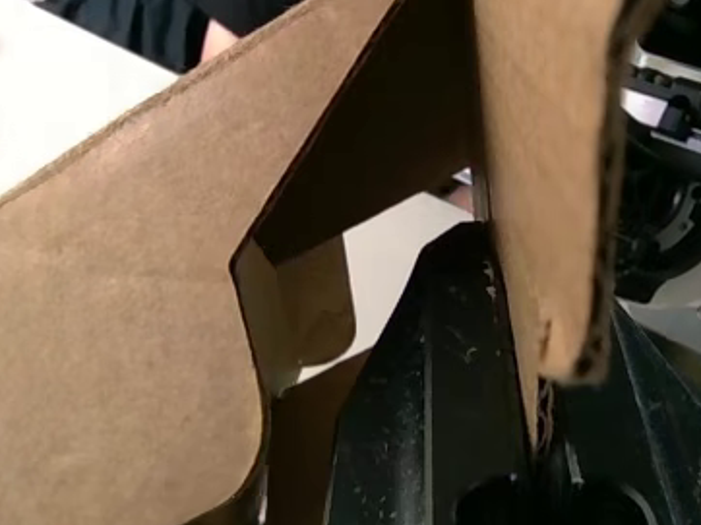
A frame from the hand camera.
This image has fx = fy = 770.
What depth would a depth sensor at the camera report for point (452, 266)? Roughly is fine. Tell me briefly.
8 centimetres.
Seen from the camera, which is farther off, point (60, 392) or point (535, 458)? Tell me briefly.
Point (60, 392) is the more distant one.
Along the viewing direction, how far away is point (146, 22)? Roughly is fine. Tell me briefly.
It's 95 centimetres away.
